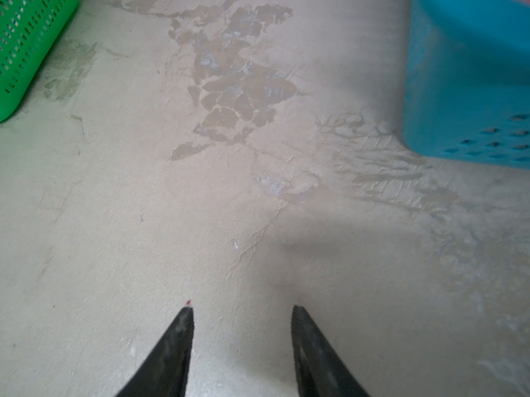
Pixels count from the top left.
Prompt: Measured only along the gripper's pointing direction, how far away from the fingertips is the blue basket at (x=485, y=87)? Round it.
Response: About 2 cm, forward only.

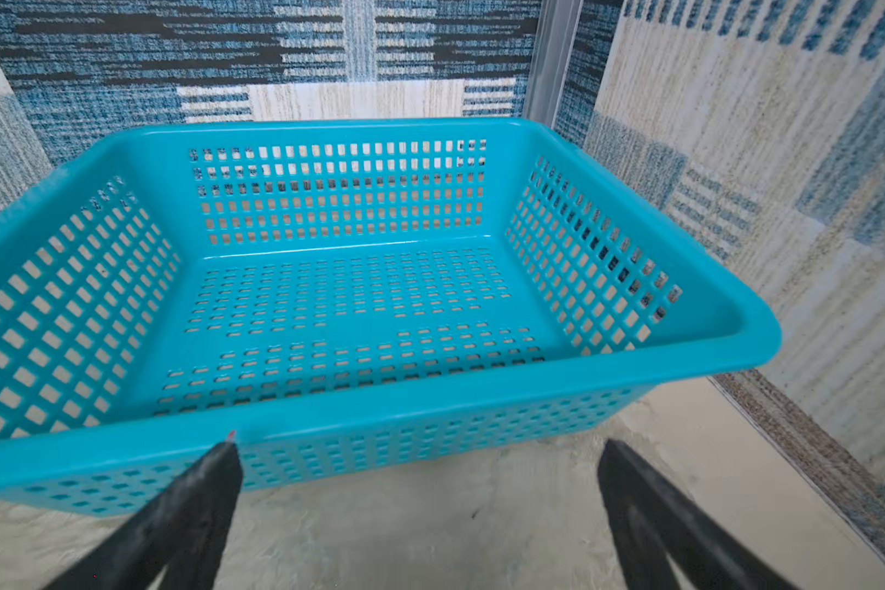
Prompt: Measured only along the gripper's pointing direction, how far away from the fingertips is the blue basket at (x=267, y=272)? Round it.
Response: About 22 cm, forward only.

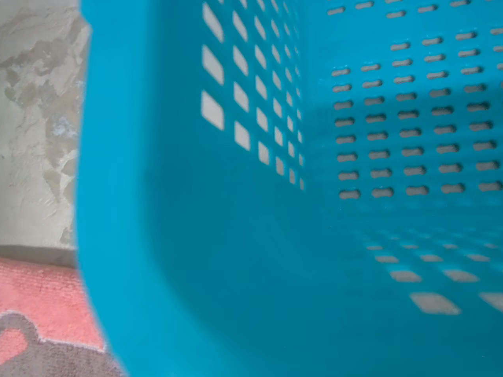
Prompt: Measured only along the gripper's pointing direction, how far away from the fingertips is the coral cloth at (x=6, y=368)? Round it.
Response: About 4 cm, forward only.

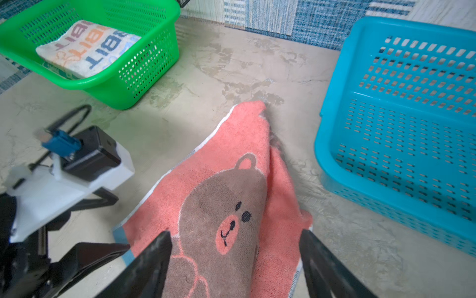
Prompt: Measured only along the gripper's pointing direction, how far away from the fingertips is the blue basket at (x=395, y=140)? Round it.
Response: About 18 cm, forward only.

